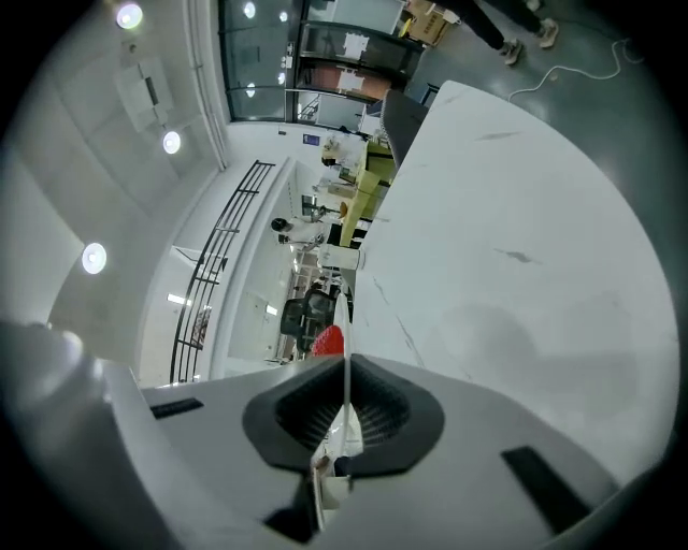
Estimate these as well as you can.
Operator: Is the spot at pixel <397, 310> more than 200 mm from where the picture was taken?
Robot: yes
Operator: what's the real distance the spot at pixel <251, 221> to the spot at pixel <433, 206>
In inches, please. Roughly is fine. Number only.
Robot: 158
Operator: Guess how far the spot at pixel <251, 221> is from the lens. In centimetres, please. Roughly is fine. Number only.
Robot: 329
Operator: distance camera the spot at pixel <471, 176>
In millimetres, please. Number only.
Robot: 154
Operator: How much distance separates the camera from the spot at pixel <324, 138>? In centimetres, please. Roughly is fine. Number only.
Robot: 363
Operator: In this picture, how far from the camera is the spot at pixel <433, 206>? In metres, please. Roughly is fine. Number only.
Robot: 0.24
